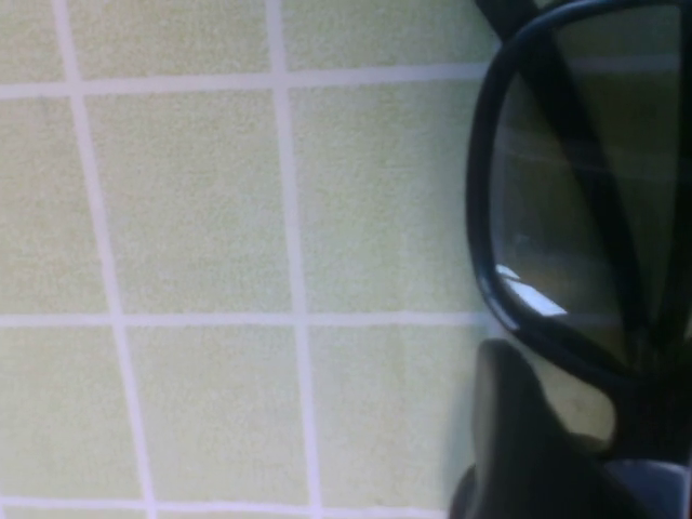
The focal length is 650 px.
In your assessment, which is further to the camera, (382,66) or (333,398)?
(333,398)

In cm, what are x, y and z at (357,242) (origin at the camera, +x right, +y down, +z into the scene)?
(0.3, -0.7, 14.4)

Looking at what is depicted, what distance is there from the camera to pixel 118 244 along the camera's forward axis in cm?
14.7

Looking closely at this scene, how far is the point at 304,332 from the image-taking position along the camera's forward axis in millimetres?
151

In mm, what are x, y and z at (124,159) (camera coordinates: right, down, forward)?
(-47, -24, 141)

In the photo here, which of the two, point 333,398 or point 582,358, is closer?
point 582,358

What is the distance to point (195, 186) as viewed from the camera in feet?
0.466

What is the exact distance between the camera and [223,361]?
0.155 m

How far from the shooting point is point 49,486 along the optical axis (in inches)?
6.64

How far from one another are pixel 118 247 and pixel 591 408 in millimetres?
112

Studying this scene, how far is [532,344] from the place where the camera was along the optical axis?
13.6 cm

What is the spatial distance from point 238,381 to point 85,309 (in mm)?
39

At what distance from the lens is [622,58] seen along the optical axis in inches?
4.99

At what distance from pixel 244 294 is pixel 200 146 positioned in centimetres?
3.4

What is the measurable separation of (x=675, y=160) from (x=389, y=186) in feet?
0.185

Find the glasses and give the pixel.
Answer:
[488, 238]

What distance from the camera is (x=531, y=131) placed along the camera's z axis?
12.9 cm
